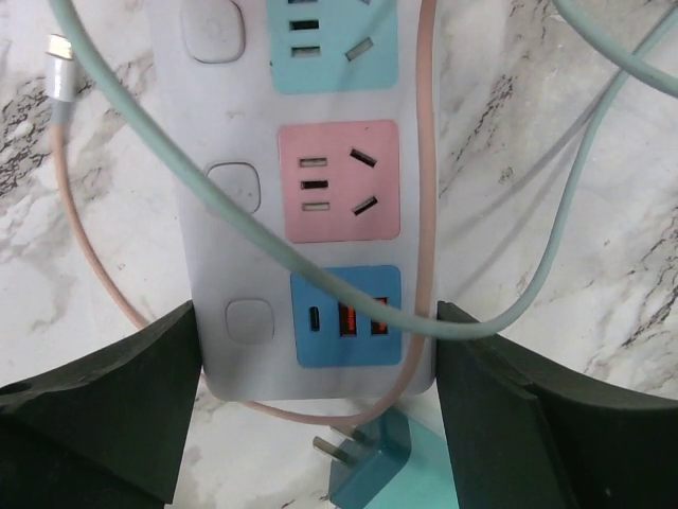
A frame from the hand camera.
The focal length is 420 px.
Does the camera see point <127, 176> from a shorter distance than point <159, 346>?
No.

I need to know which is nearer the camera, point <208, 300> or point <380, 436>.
Point <208, 300>.

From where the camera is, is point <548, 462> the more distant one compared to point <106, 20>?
No.

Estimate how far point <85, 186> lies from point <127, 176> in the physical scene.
~19 millimetres.

